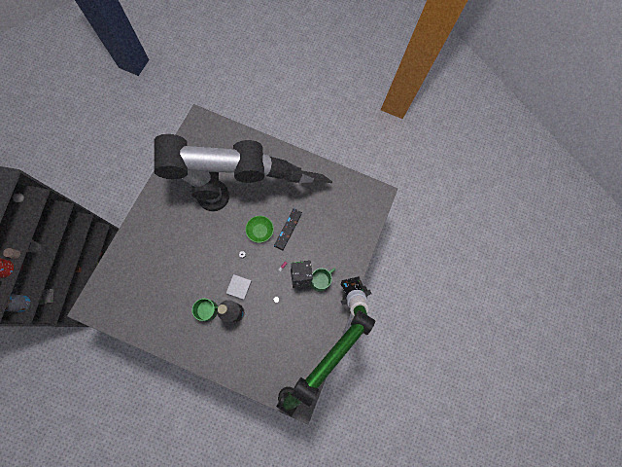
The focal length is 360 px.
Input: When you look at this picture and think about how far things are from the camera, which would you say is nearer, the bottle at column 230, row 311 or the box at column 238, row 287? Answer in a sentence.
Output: Looking at the bottle at column 230, row 311 and the box at column 238, row 287, what sits nearer the lens is the bottle.
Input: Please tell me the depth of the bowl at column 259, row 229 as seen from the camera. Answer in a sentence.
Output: The scene depth at the bowl at column 259, row 229 is 154 centimeters.
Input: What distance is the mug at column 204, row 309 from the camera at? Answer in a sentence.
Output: In this image, the depth of the mug at column 204, row 309 is roughly 144 centimeters.
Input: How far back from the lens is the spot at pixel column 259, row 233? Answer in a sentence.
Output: Looking through the camera, the spot at pixel column 259, row 233 is about 154 centimeters away.
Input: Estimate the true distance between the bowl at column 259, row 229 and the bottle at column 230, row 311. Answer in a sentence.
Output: Measured point to point, the bowl at column 259, row 229 and the bottle at column 230, row 311 are 43 centimeters apart.
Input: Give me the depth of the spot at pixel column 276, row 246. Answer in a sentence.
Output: The camera sees the spot at pixel column 276, row 246 at a depth of 150 centimeters.
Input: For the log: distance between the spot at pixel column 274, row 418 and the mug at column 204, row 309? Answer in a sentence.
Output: Measured in 3D, the distance from the spot at pixel column 274, row 418 to the mug at column 204, row 309 is 110 centimeters.
